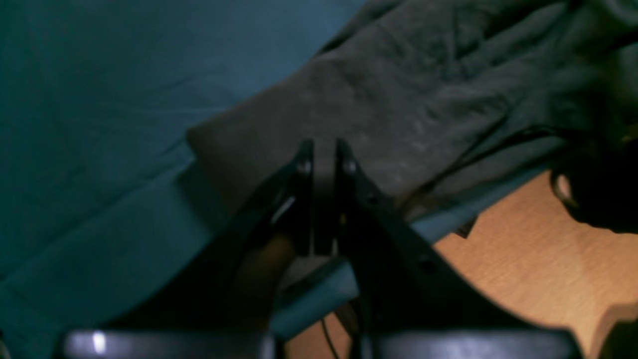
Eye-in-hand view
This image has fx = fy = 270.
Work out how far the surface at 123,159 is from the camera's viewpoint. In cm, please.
22.3 cm.
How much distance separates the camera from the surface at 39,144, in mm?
226 mm.
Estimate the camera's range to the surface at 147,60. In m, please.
0.227 m.
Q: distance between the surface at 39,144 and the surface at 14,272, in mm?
109 mm.
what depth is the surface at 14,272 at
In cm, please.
22.0 cm.
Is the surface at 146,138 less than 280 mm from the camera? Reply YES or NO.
YES.
